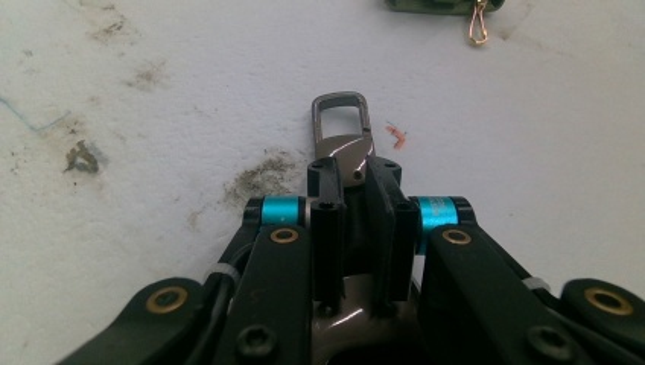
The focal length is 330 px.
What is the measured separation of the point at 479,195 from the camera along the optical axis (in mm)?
120

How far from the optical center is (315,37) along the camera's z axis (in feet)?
0.519

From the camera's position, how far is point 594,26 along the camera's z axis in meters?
0.178

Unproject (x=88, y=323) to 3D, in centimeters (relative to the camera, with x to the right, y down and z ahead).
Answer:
(-6.5, 3.9, 9.1)

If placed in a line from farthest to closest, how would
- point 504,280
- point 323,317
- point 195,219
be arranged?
point 195,219, point 323,317, point 504,280

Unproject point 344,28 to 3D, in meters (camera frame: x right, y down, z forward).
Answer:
(0.011, -0.077, 0.163)

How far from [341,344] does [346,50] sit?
4.97 inches

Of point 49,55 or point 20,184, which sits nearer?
point 20,184

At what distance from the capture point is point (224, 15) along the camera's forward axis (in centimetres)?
16.1

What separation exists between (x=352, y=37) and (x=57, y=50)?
0.431 feet

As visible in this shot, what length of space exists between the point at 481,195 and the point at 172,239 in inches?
4.22

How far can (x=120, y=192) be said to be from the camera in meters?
0.111

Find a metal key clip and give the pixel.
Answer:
[343,133]

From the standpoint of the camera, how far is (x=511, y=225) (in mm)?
115

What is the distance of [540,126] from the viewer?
0.139 meters

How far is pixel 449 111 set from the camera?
0.140 m

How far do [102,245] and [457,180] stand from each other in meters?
0.122

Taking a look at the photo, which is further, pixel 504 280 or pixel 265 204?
pixel 265 204
